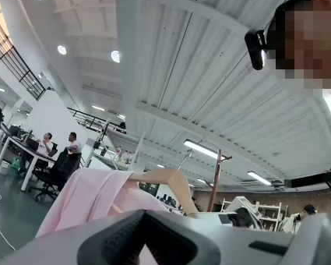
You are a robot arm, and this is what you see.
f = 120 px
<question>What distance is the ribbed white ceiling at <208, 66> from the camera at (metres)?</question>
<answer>1.551 metres</answer>
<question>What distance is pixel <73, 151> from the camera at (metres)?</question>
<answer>1.996 metres</answer>
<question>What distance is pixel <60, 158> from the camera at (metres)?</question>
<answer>1.853 metres</answer>
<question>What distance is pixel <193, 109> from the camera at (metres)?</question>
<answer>2.358 metres</answer>
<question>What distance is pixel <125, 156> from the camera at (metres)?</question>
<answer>1.568 metres</answer>
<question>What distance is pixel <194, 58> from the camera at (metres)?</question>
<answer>1.500 metres</answer>
